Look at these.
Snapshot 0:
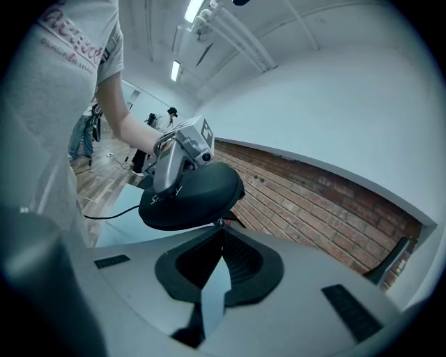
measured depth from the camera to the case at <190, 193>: 4.1 inches
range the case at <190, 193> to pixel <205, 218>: 1.1 inches
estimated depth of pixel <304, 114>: 22.8 inches
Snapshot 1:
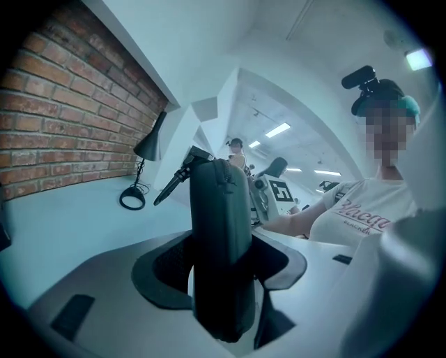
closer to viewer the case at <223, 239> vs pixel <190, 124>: the case at <223, 239>
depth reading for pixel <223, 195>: 3.4 inches
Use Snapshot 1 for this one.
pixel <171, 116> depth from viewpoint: 27.8 inches
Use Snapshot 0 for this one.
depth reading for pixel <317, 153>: 17.8 inches
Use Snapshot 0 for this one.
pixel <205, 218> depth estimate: 3.7 inches
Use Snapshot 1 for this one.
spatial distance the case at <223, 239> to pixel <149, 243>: 2.4 inches
